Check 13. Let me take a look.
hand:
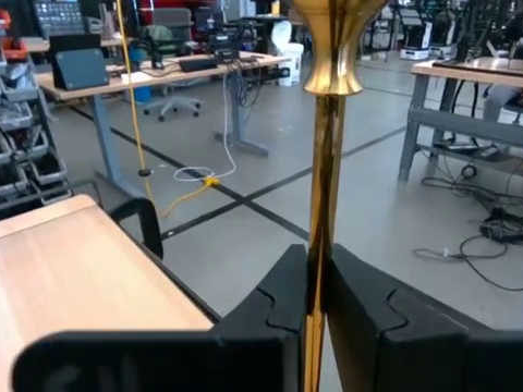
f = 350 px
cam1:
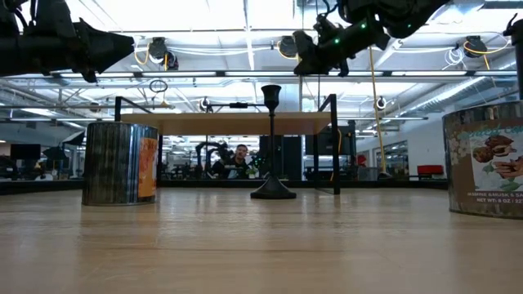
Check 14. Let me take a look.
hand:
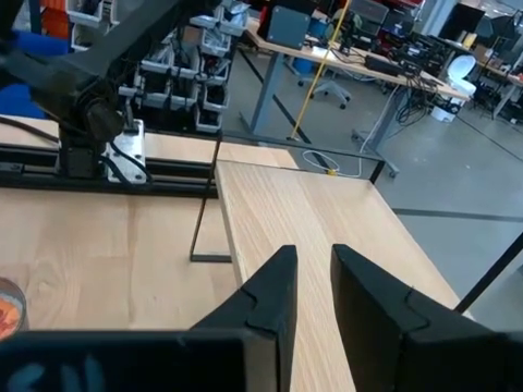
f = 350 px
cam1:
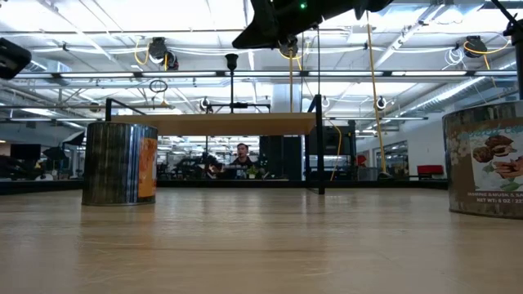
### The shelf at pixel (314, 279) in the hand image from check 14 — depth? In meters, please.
0.27 meters

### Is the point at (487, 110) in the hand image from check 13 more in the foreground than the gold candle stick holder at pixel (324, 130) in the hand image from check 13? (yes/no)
no

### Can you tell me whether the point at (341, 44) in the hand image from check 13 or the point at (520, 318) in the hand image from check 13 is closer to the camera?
the point at (341, 44) in the hand image from check 13

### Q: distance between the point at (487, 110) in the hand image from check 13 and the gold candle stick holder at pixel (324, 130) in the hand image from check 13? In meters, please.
2.98 meters

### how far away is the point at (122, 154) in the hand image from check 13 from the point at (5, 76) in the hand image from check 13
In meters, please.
1.38 meters

